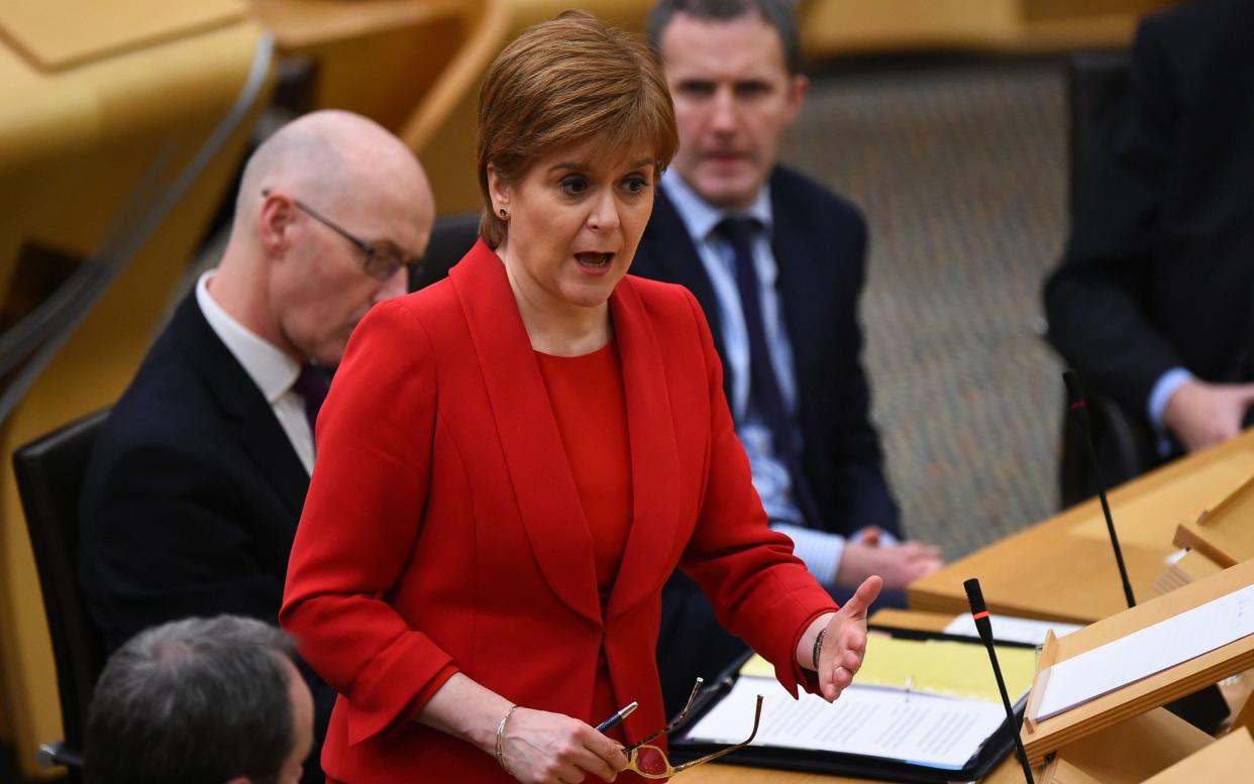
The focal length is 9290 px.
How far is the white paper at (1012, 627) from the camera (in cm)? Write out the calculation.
Edges: (952, 620), (1070, 633)
Real size parallel to the image plane ~ 10.0 cm
Size in pixels = sqrt((1070 - 952)**2 + (633 - 620)**2) = 119 px
Distance = focal length * real size / size in pixels = 9290 * 10.0 / 119 = 780.7 cm
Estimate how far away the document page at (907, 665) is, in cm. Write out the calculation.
Edges: (752, 656), (1031, 686)
Real size parallel to the image plane ~ 23.4 cm
Size in pixels = sqrt((1031 - 752)**2 + (686 - 656)**2) = 281 px
Distance = focal length * real size / size in pixels = 9290 * 23.4 / 281 = 773.6 cm
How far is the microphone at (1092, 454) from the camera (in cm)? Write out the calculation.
Edges: (1069, 370), (1126, 605)
Real size parallel to the image plane ~ 19.9 cm
Size in pixels = sqrt((1126 - 1069)**2 + (605 - 370)**2) = 242 px
Distance = focal length * real size / size in pixels = 9290 * 19.9 / 242 = 763.9 cm
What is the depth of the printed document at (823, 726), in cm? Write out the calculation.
Edges: (697, 722), (1009, 744)
Real size parallel to the image plane ~ 25.7 cm
Size in pixels = sqrt((1009 - 697)**2 + (744 - 722)**2) = 313 px
Distance = focal length * real size / size in pixels = 9290 * 25.7 / 313 = 762.8 cm
